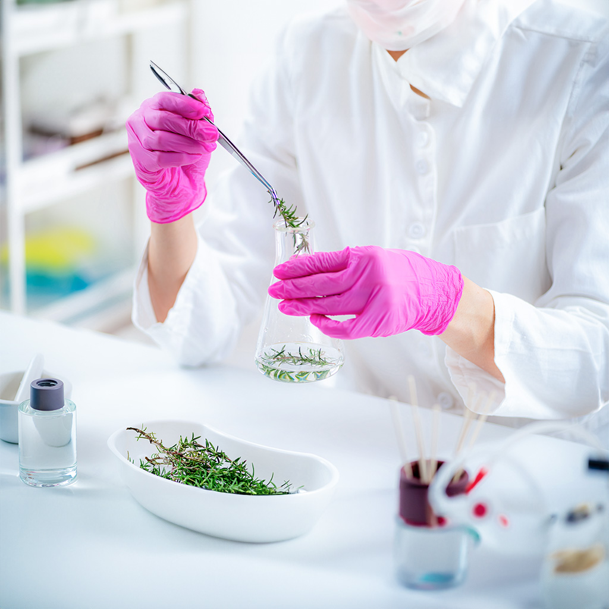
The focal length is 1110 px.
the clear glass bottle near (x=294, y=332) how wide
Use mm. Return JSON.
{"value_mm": 89}
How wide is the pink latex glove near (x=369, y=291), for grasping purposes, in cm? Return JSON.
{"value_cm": 9}
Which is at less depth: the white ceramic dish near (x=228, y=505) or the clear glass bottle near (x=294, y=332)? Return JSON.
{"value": "white ceramic dish"}
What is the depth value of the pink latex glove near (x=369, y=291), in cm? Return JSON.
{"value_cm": 116}
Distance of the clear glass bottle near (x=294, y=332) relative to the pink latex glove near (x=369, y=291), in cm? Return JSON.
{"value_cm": 11}
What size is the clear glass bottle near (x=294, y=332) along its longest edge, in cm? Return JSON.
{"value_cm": 18}
